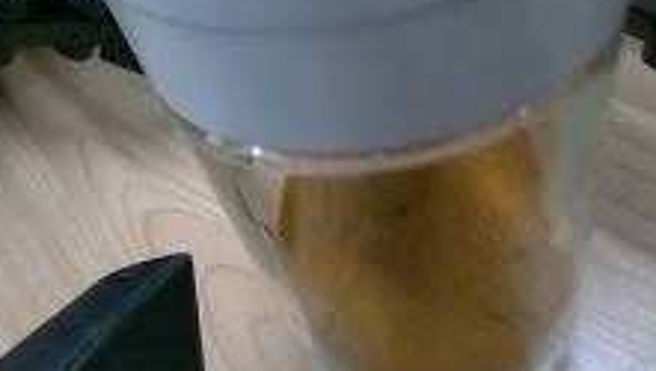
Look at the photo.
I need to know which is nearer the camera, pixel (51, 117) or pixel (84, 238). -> pixel (84, 238)
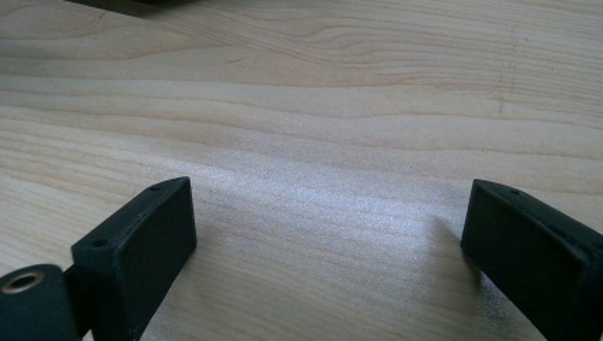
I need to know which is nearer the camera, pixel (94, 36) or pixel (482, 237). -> pixel (482, 237)
